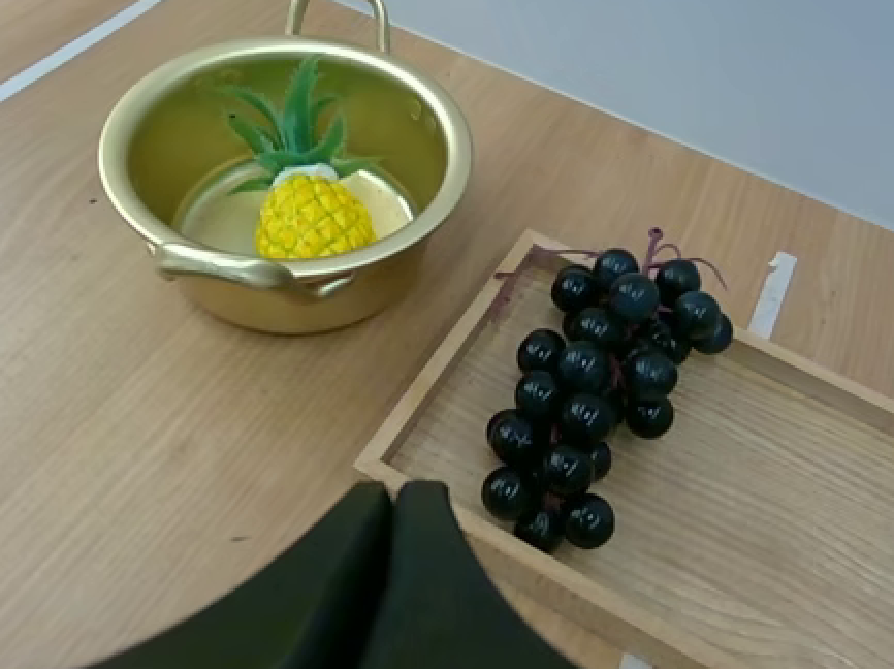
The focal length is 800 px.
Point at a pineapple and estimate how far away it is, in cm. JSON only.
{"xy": [310, 217], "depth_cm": 35.7}
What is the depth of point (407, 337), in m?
0.393
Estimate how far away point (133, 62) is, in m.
0.501
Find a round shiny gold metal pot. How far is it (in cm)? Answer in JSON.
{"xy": [164, 147], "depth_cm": 39.2}
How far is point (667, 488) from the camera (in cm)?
34.9
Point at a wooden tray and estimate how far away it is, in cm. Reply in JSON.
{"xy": [816, 558], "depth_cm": 33.6}
